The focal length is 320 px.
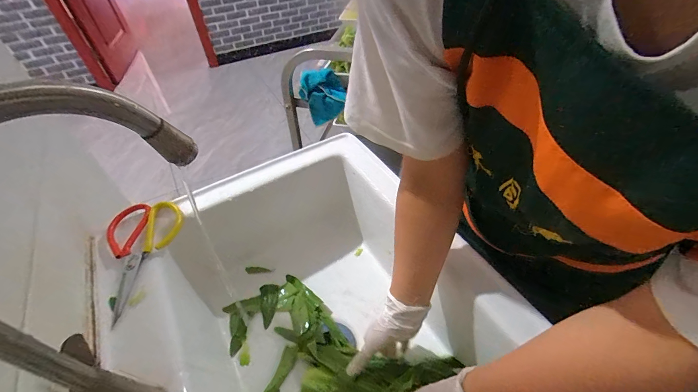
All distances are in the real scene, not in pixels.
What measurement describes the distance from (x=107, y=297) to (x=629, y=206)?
0.544 metres

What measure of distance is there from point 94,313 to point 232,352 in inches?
8.59

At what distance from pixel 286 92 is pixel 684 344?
83.6 cm

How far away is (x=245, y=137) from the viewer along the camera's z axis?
75.25 inches

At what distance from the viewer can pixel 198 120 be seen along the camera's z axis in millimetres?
2139

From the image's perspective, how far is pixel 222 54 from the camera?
8.300 feet

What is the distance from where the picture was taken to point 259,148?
5.945 ft

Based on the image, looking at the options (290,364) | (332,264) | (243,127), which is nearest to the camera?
(290,364)

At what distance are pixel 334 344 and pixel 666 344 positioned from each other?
0.434m

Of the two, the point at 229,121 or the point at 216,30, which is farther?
the point at 216,30

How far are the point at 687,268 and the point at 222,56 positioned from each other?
2897 mm

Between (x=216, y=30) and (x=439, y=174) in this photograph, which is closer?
(x=439, y=174)

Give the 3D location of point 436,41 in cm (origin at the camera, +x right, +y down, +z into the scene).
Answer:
(6.0, -10.6, 21.7)

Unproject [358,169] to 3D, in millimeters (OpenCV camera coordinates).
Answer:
(18, -49, 591)

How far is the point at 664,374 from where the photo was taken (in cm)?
22.2

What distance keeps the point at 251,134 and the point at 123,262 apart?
1573mm

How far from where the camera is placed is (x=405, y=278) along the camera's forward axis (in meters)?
0.410

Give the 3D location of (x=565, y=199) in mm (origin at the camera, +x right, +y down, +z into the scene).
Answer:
(138, 2, 201)

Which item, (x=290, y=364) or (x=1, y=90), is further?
(x=290, y=364)

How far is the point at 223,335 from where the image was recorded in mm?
542

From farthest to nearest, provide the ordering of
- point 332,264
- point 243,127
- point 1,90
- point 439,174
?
1. point 243,127
2. point 332,264
3. point 439,174
4. point 1,90

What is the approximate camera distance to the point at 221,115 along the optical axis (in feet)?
7.094

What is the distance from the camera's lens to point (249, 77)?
2.449 metres
